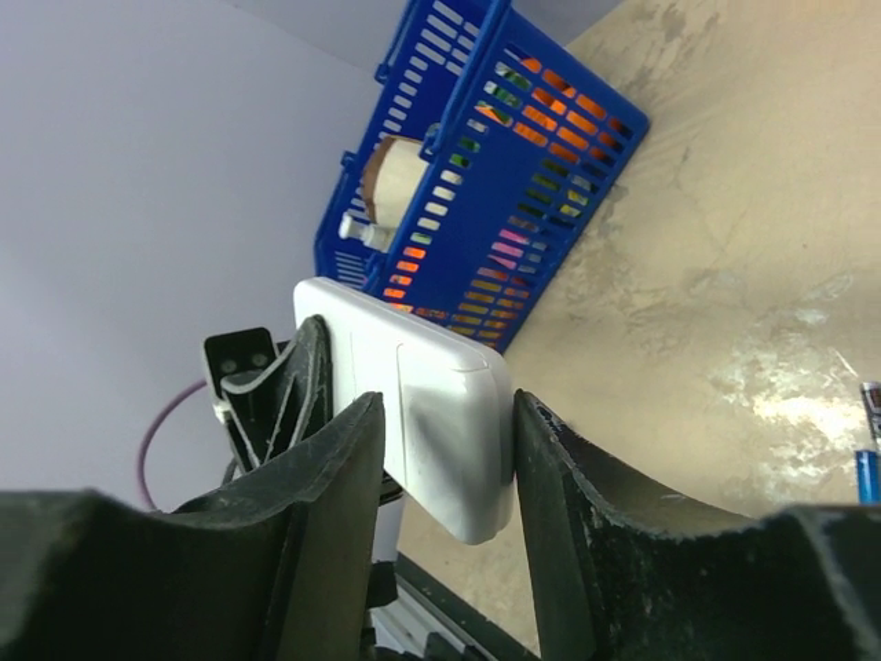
Input: Are my finger tips less than 23 centimeters off from the blue basket at (530, 138)? (yes/no)
Output: no
